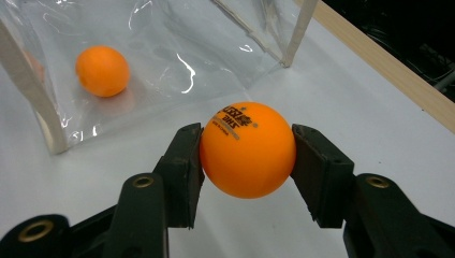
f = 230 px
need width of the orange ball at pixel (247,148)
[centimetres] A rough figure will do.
3 cm
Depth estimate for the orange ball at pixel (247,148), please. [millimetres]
70 mm
